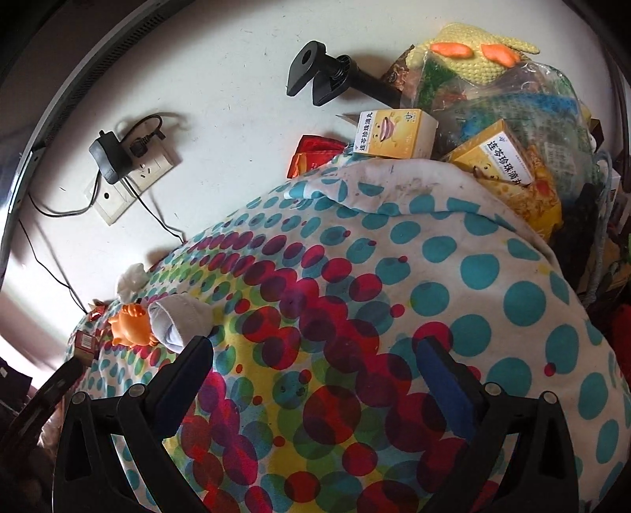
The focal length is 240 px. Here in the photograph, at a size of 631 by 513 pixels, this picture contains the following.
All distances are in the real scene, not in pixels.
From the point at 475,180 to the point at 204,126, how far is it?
0.326 m

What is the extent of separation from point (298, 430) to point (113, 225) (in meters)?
0.431

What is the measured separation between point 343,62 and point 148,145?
27.9 cm

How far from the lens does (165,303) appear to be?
7.07 inches

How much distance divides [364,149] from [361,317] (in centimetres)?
17.9

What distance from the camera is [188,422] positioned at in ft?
0.464

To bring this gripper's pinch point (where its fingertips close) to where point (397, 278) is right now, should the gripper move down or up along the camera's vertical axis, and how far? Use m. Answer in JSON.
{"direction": "up", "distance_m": 0.030}

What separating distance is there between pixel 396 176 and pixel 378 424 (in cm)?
18.4

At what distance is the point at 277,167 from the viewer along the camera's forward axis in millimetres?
335

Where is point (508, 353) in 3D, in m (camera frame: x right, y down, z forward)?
(0.096, 0.042, 0.086)

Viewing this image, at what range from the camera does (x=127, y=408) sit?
0.049 meters

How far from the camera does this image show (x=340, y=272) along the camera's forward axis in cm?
18.0

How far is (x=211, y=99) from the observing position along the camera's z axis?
0.810 ft

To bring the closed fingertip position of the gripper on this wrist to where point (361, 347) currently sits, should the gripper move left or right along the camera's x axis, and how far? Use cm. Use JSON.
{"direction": "right", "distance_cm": 2.6}

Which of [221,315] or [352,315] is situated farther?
[221,315]

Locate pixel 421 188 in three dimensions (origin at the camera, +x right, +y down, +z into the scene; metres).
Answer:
(0.085, -0.063, 0.172)

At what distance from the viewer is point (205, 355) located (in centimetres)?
9.6

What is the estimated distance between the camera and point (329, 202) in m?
0.250

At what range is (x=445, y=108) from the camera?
0.678 ft

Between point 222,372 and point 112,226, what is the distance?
35.7 cm

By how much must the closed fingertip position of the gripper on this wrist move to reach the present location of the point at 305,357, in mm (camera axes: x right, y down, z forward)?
(-7, 19, 15)

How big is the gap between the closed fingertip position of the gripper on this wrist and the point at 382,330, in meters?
0.039

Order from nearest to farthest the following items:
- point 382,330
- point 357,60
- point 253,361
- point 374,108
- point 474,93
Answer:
point 382,330
point 253,361
point 474,93
point 357,60
point 374,108

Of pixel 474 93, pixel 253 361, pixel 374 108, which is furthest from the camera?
pixel 374 108

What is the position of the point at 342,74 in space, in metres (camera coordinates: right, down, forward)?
(0.031, -0.218, 0.209)

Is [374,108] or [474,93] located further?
[374,108]

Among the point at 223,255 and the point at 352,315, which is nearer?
the point at 352,315
